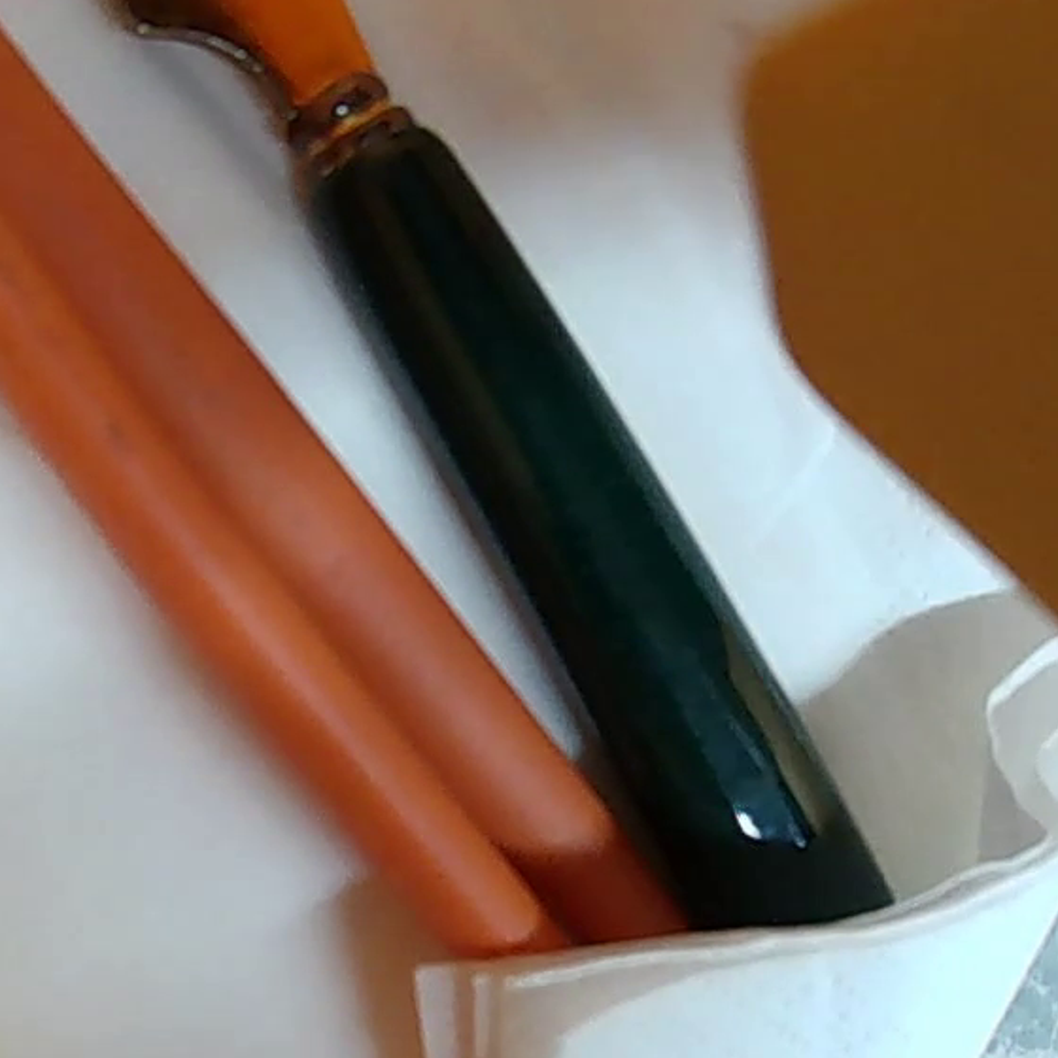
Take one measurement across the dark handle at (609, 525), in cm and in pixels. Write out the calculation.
Physical size ≈ 1.1 cm
Opposite edges: (515, 577), (666, 495)
Size in pixels = sqrt((666 - 515)^2 + (577 - 495)^2) = 172 px
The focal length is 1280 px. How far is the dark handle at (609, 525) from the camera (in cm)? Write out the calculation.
Distance = focal length * physical size / size in pixels = 1280 * 1.1 / 172 = 8.2 cm
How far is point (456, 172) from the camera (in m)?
0.077
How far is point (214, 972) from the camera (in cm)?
7.6
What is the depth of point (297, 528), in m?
0.073
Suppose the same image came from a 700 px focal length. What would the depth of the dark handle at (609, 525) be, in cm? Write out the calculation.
Distance = focal length * physical size / size in pixels = 700 * 1.1 / 172 = 4.5 cm
